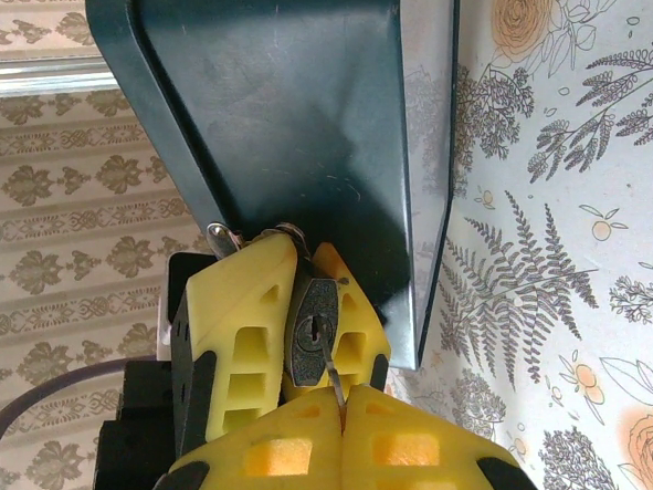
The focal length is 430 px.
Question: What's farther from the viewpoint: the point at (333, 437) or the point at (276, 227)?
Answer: the point at (276, 227)

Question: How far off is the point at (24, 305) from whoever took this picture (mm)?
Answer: roughly 651 millimeters

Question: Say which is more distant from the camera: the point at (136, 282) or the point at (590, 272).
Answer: the point at (136, 282)

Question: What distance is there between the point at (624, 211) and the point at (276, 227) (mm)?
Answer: roughly 127 millimeters

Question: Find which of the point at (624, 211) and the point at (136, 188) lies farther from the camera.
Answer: the point at (136, 188)

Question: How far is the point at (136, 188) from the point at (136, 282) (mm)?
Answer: roughly 157 millimeters

